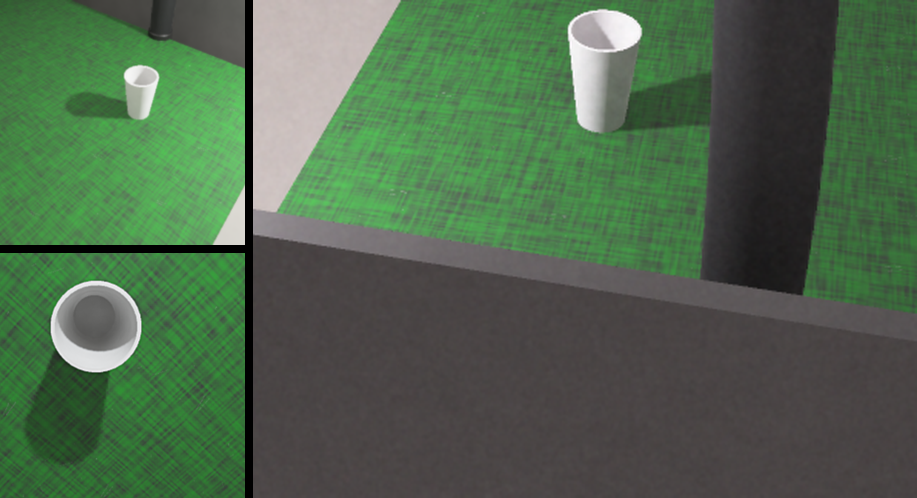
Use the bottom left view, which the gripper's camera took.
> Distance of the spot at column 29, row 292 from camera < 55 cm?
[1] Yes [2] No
[1]
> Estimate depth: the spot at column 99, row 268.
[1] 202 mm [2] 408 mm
[2]
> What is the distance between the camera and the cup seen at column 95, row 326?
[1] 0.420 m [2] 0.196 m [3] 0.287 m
[1]
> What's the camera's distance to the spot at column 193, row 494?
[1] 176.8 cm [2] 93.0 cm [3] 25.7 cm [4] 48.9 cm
[4]
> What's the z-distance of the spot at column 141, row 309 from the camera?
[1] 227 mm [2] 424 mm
[2]
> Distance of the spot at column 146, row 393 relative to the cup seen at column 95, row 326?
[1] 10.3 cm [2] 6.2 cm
[1]
